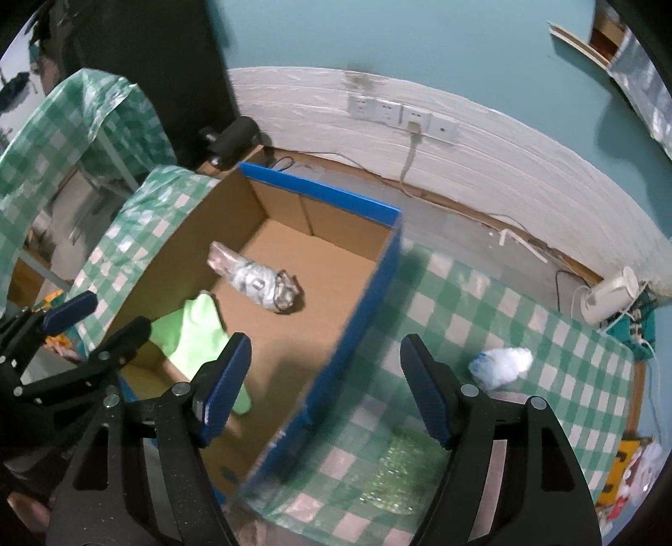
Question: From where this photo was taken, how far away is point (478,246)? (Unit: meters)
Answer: About 0.764 meters from the camera.

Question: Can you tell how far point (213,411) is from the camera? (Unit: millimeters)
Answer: Point (213,411) sits about 71 millimeters away.

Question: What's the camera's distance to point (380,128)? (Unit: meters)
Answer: About 0.718 meters from the camera.

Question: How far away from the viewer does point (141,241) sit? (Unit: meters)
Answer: Estimated at 0.416 meters.

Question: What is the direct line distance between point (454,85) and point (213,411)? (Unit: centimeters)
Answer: roughly 76.4 centimeters

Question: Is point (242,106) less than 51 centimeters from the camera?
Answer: No

